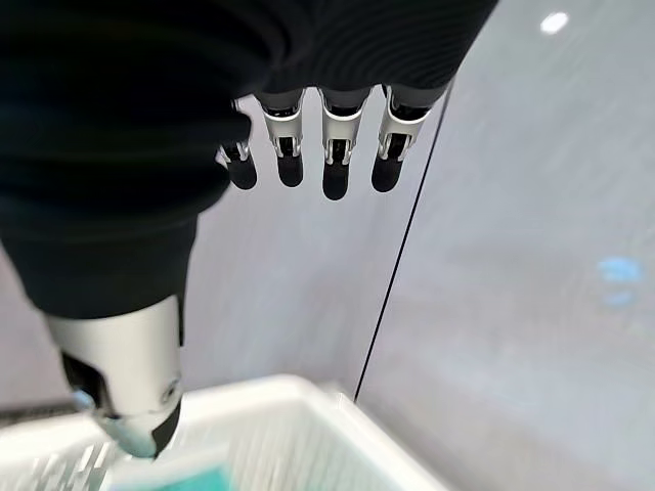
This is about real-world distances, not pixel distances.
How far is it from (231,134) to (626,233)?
1.585 feet

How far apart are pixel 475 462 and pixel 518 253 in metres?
0.291

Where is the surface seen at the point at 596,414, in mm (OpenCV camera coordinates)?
(321, 174, 363)

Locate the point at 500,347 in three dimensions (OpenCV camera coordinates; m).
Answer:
(0.258, 0.118, 0.443)

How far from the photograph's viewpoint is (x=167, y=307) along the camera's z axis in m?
0.070

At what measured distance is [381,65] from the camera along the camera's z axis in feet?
0.256

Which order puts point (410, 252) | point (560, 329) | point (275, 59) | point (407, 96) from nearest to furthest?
point (275, 59) < point (407, 96) < point (560, 329) < point (410, 252)

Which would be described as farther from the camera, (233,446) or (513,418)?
(513,418)

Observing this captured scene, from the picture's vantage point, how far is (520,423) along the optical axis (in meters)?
0.412

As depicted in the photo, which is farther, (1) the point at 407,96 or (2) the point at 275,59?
(1) the point at 407,96

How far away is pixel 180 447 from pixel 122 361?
228mm

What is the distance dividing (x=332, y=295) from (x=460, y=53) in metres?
0.610

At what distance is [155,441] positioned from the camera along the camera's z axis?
0.302 feet

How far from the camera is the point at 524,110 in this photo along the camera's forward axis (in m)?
0.467

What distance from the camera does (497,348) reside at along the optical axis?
0.445 meters

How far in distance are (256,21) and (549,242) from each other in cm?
48.4

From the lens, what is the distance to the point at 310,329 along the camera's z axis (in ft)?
2.312

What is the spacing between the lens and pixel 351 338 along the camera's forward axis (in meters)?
0.625

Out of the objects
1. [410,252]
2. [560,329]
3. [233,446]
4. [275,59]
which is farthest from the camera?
[410,252]

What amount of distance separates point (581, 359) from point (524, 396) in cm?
8.1

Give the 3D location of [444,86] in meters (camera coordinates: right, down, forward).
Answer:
(0.044, -0.058, 0.108)

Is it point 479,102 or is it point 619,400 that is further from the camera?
point 479,102

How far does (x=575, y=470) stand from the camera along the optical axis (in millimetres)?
366
